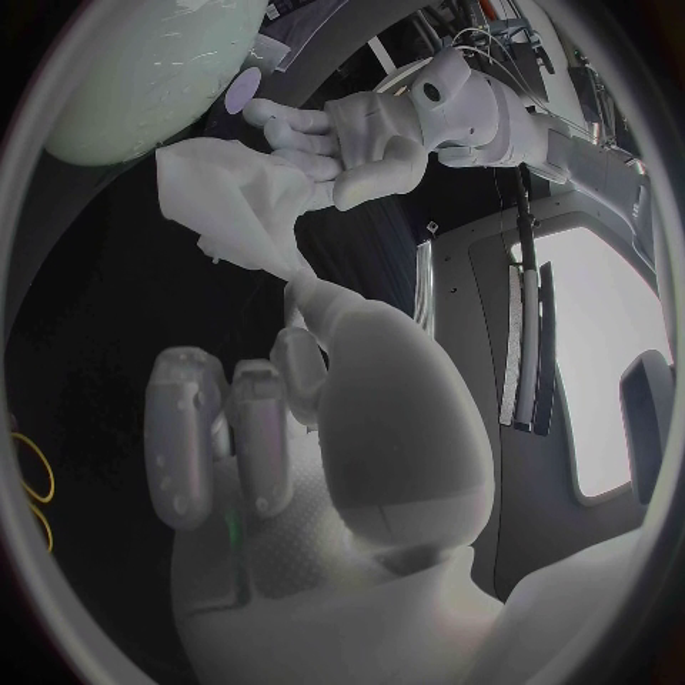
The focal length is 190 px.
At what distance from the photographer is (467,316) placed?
188.7 cm

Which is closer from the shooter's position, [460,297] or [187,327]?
[187,327]

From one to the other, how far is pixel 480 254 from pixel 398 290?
1.463 meters

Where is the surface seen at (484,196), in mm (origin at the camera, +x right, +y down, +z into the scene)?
(2381, -1896, 2229)

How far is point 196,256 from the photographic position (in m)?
0.498

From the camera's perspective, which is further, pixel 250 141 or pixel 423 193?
pixel 423 193

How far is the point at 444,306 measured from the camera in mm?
2186

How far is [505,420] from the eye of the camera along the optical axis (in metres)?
0.346

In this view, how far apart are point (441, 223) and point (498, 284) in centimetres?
160.1

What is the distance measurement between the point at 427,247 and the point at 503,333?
6.447ft

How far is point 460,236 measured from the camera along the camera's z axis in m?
2.623

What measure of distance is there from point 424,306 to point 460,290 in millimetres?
506

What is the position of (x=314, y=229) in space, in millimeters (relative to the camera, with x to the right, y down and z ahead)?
(-126, -510, 1007)

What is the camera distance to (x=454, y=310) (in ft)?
6.715

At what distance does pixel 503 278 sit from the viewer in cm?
174.5

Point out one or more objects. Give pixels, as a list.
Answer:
- mask [234,201]

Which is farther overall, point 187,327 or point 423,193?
point 423,193

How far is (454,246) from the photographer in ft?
8.532
